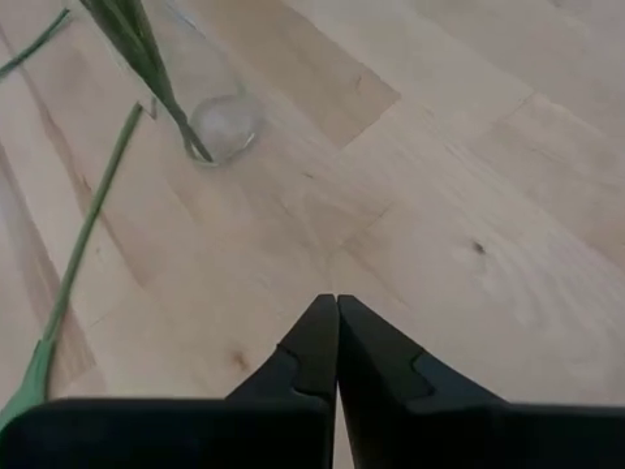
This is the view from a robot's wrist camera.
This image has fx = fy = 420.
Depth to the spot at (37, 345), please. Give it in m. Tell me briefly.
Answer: The spot at (37, 345) has a depth from the camera of 0.253 m.
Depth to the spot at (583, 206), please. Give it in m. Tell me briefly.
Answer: The spot at (583, 206) has a depth from the camera of 0.201 m.
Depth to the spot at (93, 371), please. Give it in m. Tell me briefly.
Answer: The spot at (93, 371) has a depth from the camera of 0.238 m.
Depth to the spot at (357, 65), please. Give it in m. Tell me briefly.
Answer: The spot at (357, 65) has a depth from the camera of 0.262 m.
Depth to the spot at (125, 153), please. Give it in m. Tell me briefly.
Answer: The spot at (125, 153) has a depth from the camera of 0.289 m.
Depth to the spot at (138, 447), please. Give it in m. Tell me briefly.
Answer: The spot at (138, 447) has a depth from the camera of 0.035 m.
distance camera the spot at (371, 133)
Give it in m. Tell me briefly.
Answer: From where the picture was taken, the spot at (371, 133) is about 0.244 m away.
